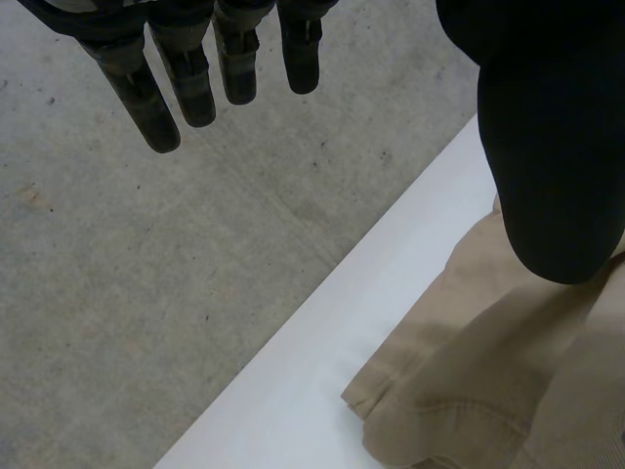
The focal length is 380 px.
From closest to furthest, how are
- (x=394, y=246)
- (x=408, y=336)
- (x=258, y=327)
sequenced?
(x=408, y=336) → (x=394, y=246) → (x=258, y=327)

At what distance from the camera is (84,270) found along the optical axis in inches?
22.16

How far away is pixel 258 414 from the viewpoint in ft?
1.435

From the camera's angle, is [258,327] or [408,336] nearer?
[408,336]

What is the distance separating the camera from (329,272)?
670 mm

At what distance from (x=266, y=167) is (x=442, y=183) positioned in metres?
0.285

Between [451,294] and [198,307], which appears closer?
[451,294]

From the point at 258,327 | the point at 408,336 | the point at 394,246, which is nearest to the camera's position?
the point at 408,336

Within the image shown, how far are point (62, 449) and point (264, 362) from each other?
0.315 metres

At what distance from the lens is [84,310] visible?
1.842 ft

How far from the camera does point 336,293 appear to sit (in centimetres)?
55.7

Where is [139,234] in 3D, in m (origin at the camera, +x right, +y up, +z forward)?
(-0.267, 0.004, 0.585)

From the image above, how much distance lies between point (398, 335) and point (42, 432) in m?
0.543

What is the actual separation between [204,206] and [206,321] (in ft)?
0.604

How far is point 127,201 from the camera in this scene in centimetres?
58.2

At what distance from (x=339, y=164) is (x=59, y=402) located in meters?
0.569

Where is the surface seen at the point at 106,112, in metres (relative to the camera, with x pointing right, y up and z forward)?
(-0.313, 0.190, 0.577)

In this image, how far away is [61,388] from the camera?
550 millimetres

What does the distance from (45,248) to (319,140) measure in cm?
45.7

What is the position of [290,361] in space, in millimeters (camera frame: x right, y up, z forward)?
(-29, -158, 490)

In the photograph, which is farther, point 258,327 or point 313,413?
point 258,327

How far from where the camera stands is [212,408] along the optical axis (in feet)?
1.915

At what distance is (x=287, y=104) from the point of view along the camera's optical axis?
65.7cm
